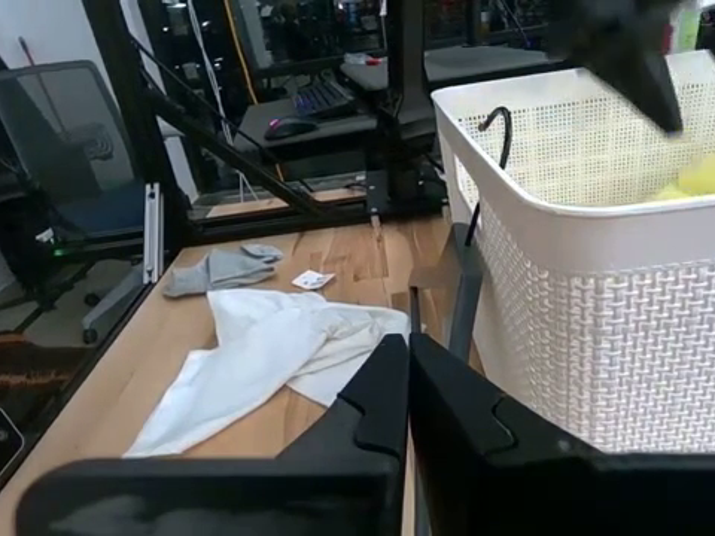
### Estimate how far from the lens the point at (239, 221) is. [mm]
801 mm

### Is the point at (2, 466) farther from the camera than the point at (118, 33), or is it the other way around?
The point at (118, 33)

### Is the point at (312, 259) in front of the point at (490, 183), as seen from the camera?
No

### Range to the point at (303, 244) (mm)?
719 mm

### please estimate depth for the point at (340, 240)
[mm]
715 mm

